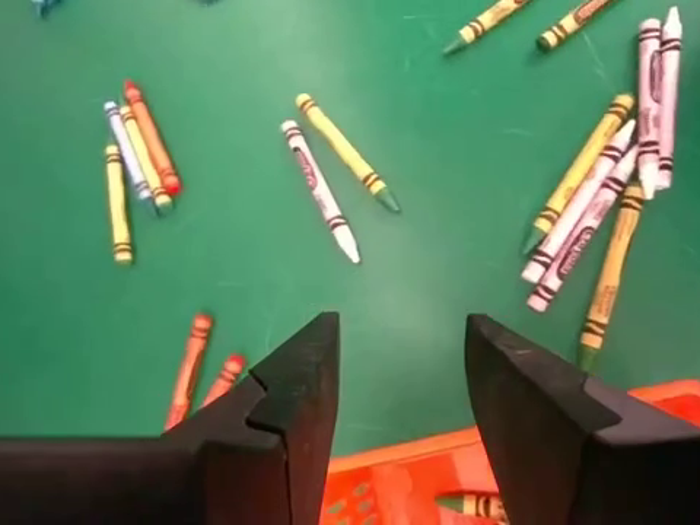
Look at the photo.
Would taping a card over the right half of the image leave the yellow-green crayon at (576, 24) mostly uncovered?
No

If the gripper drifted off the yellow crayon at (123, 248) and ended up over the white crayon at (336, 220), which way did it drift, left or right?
Right

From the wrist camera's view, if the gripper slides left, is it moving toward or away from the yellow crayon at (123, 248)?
Toward

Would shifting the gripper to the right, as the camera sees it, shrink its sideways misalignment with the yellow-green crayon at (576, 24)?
Yes

